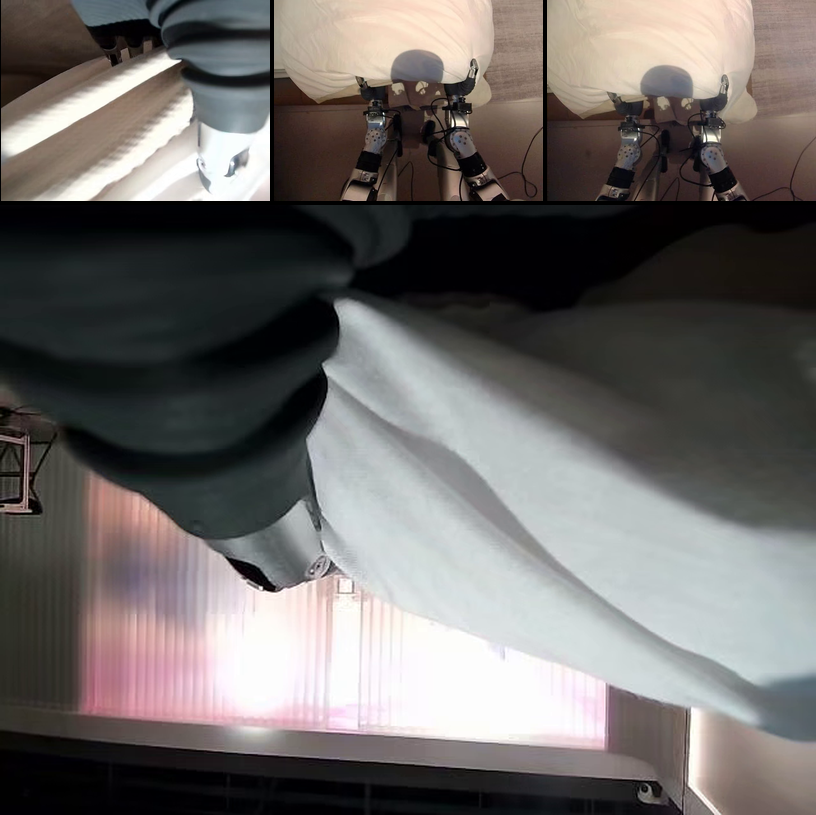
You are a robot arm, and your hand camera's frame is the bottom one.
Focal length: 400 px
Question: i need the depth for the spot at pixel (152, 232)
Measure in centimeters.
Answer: The camera is 8.8 cm from the spot at pixel (152, 232).

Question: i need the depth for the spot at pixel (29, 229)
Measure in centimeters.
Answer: The camera is 8.0 cm from the spot at pixel (29, 229).

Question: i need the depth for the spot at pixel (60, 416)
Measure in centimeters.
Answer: The camera is 12.0 cm from the spot at pixel (60, 416).

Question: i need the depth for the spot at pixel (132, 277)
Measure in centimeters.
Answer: The camera is 9.3 cm from the spot at pixel (132, 277).

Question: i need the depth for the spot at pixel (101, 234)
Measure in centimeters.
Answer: The camera is 8.4 cm from the spot at pixel (101, 234).

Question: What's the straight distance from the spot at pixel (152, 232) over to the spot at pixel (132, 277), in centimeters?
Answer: Estimated: 1.1 cm.

